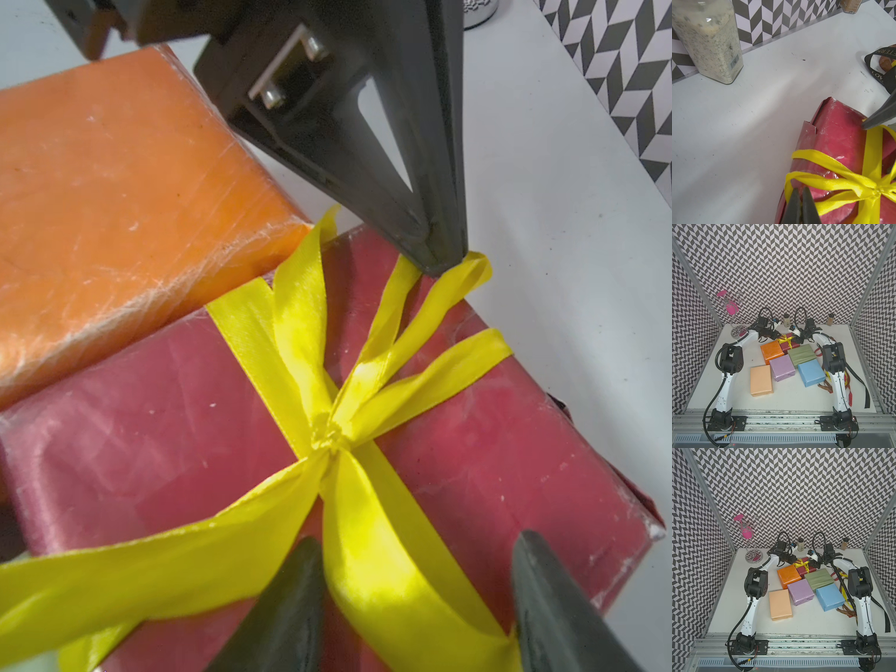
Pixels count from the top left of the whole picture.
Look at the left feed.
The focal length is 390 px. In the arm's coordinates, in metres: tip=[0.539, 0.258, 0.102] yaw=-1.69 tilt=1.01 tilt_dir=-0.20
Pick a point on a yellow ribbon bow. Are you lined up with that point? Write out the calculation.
Yellow ribbon bow: pixel (330, 438)
Where the gripper would land if lowered vertically: (380, 554)
Gap right in the picture ≈ -0.014 m
Gap up in the picture ≈ 0.026 m
Picture right, in the arm's axes = (cos(yaw), sin(yaw)) = (cos(-1.69), sin(-1.69)) = (-0.119, -0.993)
Picture up, in the arm's axes = (-sin(yaw), cos(yaw)) = (0.993, -0.119)
Move = gap right * picture right + gap up * picture up = -0.014 * (-0.119, -0.993) + 0.026 * (0.993, -0.119) = (0.027, 0.011) m
Goal = tip + move = (0.539, 0.258) + (0.027, 0.011) = (0.566, 0.269) m
Length of the move = sqrt(0.027^2 + 0.011^2) = 0.029 m
Lined up (within 0.02 m)? 0.029 >= 0.02, so no
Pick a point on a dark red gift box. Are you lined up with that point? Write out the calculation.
Dark red gift box: pixel (471, 456)
Where the gripper would land if lowered vertically: (380, 554)
Gap right in the picture ≈ 0.026 m
Gap up in the picture ≈ 0.023 m
Picture right, in the arm's axes = (cos(yaw), sin(yaw)) = (cos(-1.69), sin(-1.69)) = (-0.119, -0.993)
Picture up, in the arm's axes = (-sin(yaw), cos(yaw)) = (0.993, -0.119)
Move = gap right * picture right + gap up * picture up = 0.026 * (-0.119, -0.993) + 0.023 * (0.993, -0.119) = (0.020, -0.029) m
Goal = tip + move = (0.539, 0.258) + (0.020, -0.029) = (0.559, 0.229) m
Length of the move = sqrt(0.020^2 + (-0.029)^2) = 0.035 m
Lined up (within 0.02 m)? 0.035 >= 0.02, so no
